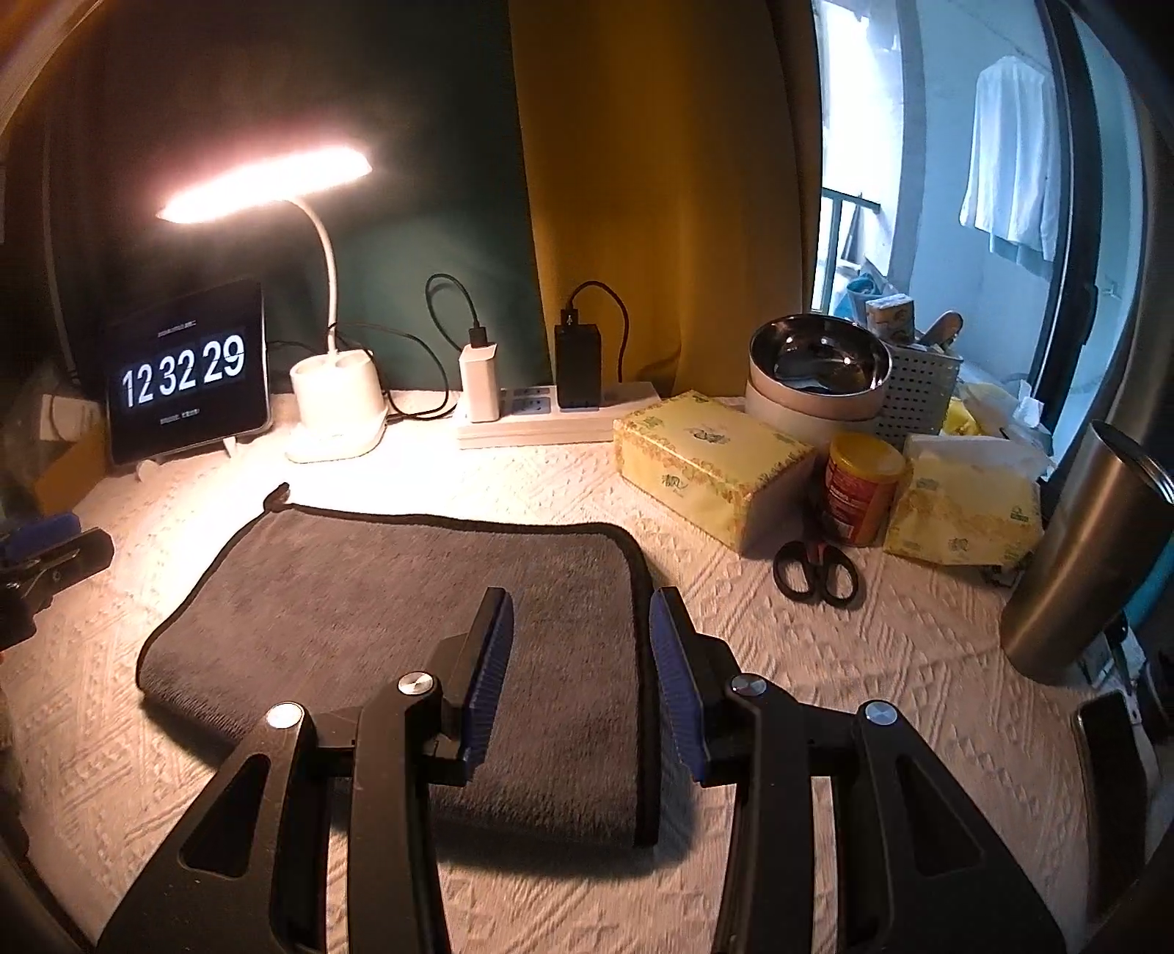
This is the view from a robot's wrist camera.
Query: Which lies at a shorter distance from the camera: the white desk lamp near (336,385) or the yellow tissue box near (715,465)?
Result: Going with the yellow tissue box.
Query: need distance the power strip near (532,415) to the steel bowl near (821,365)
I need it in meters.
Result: roughly 0.251 m
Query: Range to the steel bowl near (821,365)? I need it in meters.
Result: 0.331 m, roughly.
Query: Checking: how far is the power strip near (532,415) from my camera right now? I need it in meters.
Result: Its depth is about 0.386 m.
